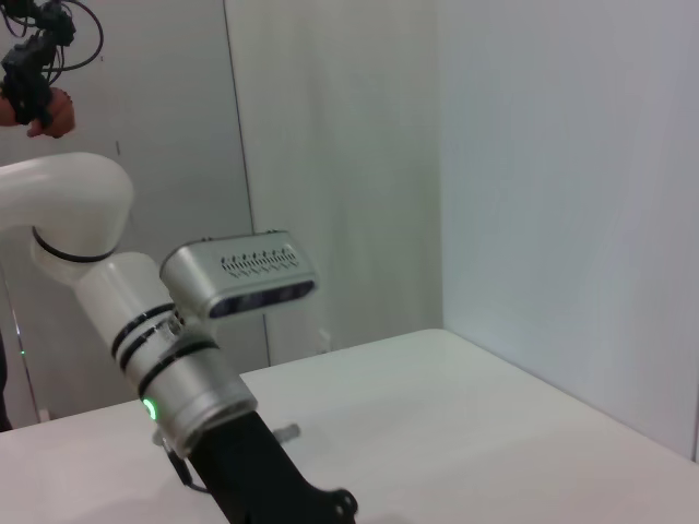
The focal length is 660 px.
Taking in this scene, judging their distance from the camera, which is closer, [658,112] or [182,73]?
[658,112]

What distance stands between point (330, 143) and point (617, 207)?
98.8 centimetres

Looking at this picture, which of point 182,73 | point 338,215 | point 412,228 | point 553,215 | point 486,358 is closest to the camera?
point 553,215

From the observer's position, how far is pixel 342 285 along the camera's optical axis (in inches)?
62.99

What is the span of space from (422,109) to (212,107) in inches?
37.43

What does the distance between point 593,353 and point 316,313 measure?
116.7 centimetres

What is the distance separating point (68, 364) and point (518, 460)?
159.2 cm

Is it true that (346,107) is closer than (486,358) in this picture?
No

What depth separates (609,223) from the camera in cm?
61.3

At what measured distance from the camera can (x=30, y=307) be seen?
5.857 feet

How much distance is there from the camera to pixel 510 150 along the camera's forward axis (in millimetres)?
718

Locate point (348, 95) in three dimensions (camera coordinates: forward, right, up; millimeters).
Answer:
(1401, -15, 357)

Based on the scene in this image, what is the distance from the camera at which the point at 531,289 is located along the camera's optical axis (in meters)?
0.725

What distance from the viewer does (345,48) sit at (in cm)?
138.2

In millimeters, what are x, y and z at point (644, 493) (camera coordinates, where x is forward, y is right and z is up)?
(536, 232, -185)

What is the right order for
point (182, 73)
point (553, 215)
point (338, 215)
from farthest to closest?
point (182, 73)
point (338, 215)
point (553, 215)

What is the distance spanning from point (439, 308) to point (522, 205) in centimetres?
25.3

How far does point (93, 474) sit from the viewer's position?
601 millimetres

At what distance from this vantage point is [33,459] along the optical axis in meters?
0.633

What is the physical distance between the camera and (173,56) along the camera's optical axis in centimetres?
184.8

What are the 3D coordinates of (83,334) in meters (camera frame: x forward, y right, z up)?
(1.861, -0.761, -0.197)

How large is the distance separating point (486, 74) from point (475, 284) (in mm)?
249
